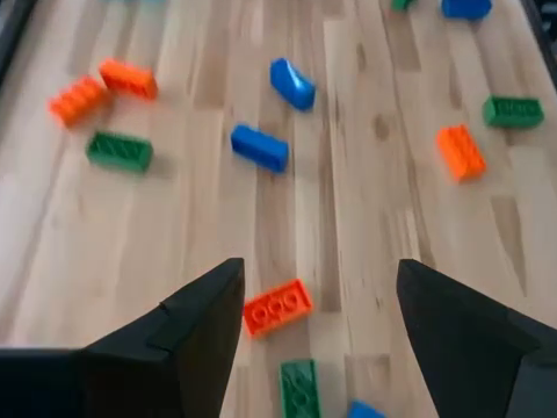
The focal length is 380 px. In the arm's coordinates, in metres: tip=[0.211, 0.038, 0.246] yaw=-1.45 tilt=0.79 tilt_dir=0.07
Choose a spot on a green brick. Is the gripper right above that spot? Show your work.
Green brick: at (298, 386)
Going straight down, the gripper lands at: (293, 356)
Gap right in the image ~ 0.004 m
Gap up in the image ~ -0.026 m
Image right, in the arm's axes = (cos(yaw), sin(yaw)) = (cos(-1.45), sin(-1.45)) = (0.121, -0.993)
Image up, in the arm's axes = (-sin(yaw), cos(yaw)) = (0.993, 0.121)
Move = gap right * image right + gap up * image up = 0.004 * (0.121, -0.993) + (-0.026) * (0.993, 0.121) = (-0.025, -0.007) m
Goal = tip + move = (0.211, 0.038) + (-0.025, -0.007) = (0.186, 0.031) m
Distance to move = sqrt((-0.025)**2 + (-0.007)**2) = 0.026 m
Lined up (within 0.02 m)? 0.026 >= 0.02, so no
